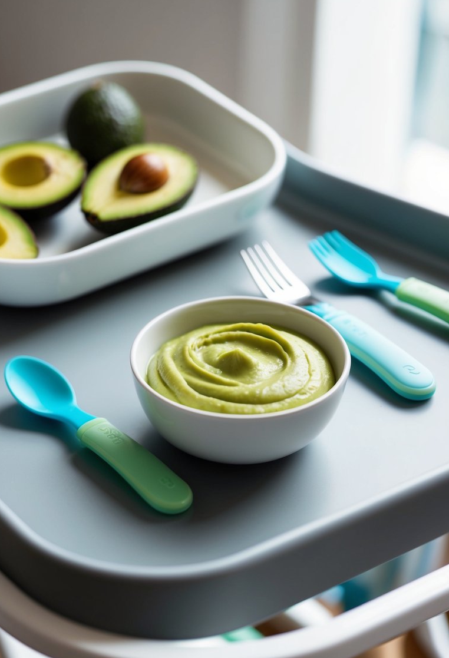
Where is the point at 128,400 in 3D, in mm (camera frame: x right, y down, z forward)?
(-78, 58, 681)

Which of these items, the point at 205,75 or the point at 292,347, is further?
the point at 205,75

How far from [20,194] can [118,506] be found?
41 centimetres

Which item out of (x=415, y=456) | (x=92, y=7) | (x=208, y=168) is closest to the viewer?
(x=415, y=456)

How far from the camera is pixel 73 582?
1.68 ft

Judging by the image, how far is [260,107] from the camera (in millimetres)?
1433

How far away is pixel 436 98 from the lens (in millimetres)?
1878

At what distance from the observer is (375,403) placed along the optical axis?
0.67 m

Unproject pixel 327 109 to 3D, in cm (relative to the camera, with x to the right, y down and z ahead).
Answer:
(18, -38, 146)

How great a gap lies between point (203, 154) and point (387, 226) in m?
0.26

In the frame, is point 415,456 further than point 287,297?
No

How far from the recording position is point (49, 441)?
64 centimetres

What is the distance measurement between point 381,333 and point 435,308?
2.1 inches

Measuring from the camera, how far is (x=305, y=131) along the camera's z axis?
4.78 feet

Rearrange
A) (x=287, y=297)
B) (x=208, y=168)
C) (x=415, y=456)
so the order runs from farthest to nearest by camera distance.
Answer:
(x=208, y=168), (x=287, y=297), (x=415, y=456)

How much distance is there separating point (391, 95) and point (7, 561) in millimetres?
1255

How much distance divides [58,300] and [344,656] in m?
0.42

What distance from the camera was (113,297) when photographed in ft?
2.70

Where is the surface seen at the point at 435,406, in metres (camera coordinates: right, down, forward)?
(0.16, 0.06, 0.66)

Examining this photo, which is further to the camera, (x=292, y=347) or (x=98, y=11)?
(x=98, y=11)

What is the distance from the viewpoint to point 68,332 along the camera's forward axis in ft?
2.55

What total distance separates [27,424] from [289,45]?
0.93m

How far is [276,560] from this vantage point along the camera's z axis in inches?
20.8
